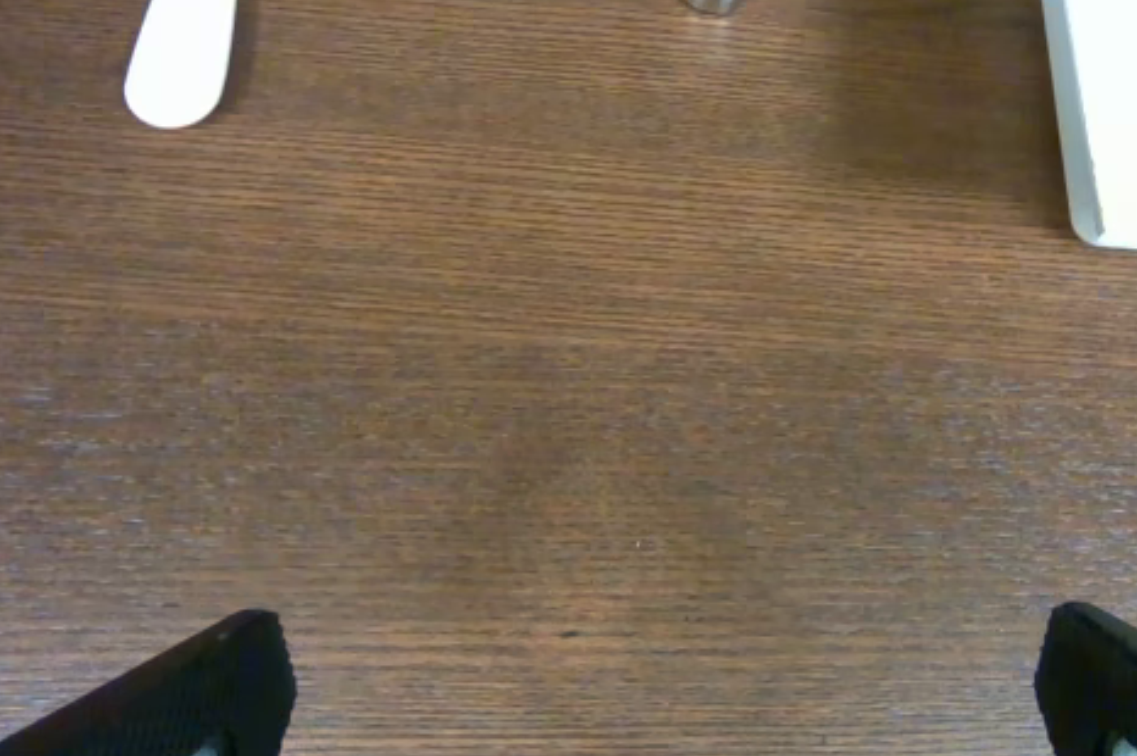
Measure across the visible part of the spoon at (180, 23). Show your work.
Actual span: about 2.2 cm
Endpoints: (144, 14), (229, 36)
Apparent span = sqrt((229 - 144)^2 + (36 - 14)^2) = 88 px
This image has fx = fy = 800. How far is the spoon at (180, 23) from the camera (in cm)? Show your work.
Distance from the camera = focal length * actual span / apparent span = 800 * 2.2 / 88 = 20.0 cm
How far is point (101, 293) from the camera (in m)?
0.178
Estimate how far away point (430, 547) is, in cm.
16.8
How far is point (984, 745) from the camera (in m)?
0.166
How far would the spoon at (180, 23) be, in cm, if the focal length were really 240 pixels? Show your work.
Distance from the camera = focal length * actual span / apparent span = 240 * 2.2 / 88 = 6.0 cm
